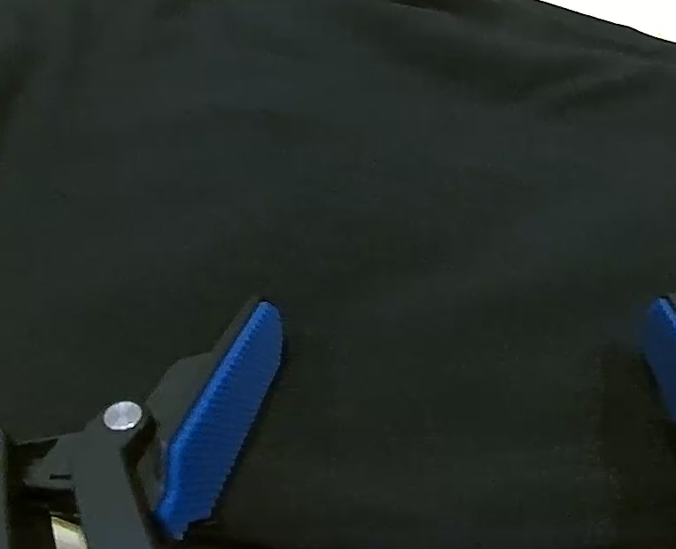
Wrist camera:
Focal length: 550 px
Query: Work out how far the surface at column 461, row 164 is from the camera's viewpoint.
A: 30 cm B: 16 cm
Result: B
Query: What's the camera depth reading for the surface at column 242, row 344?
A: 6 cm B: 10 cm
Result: B
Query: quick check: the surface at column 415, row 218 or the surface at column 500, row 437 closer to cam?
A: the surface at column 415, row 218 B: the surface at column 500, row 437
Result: B
